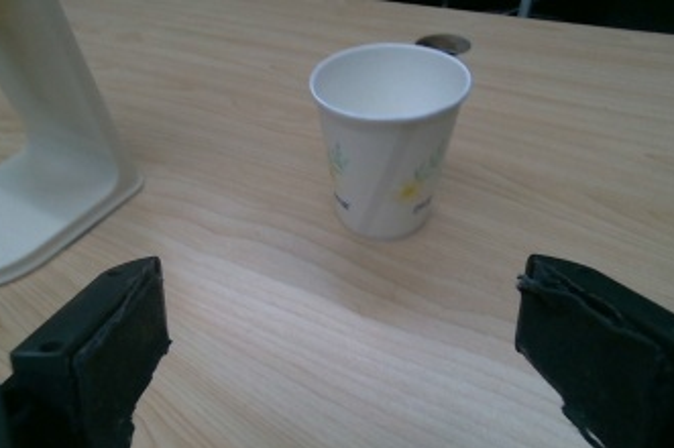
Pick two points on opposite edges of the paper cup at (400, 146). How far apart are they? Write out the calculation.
True size ~ 9.8 cm
Endpoints: (386, 44), (412, 231)
Size in pixels = sqrt((412 - 386)**2 + (231 - 44)**2) = 189 px
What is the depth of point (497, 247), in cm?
23.3
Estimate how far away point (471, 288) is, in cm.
21.7
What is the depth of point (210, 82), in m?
0.390
